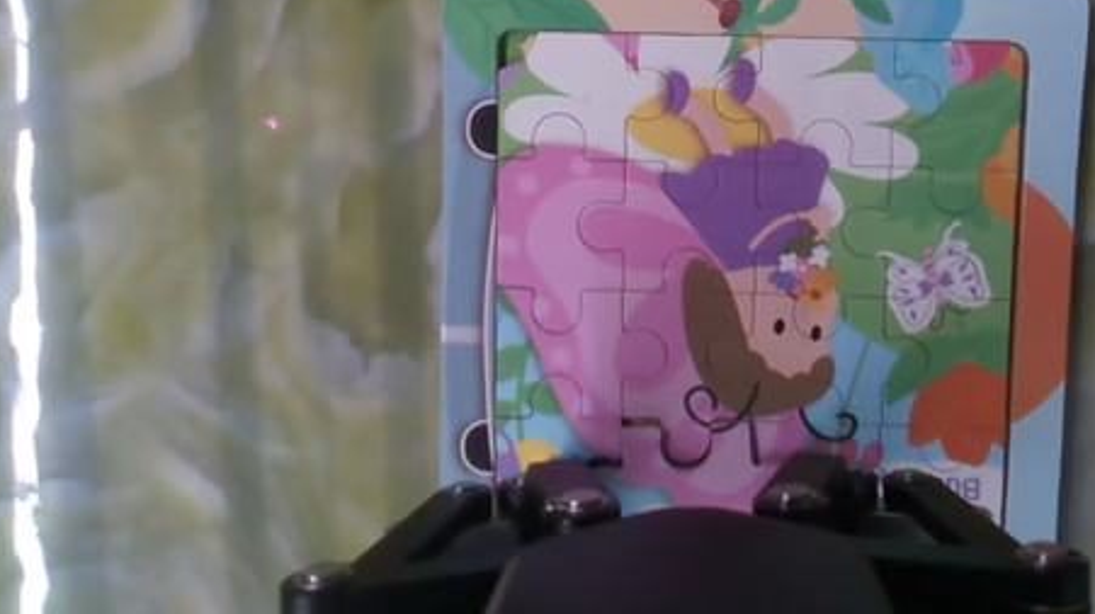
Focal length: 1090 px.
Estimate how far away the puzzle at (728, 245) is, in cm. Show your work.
True span: about 14.8 cm
Opposite edges: (447, 236), (1068, 256)
Apparent span = sqrt((1068 - 447)^2 + (256 - 236)^2) = 621 px
Distance = focal length * true span / apparent span = 1090 * 14.8 / 621 = 26.0 cm
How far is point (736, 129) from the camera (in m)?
0.258
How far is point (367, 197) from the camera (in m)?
0.263
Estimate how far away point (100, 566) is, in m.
0.272
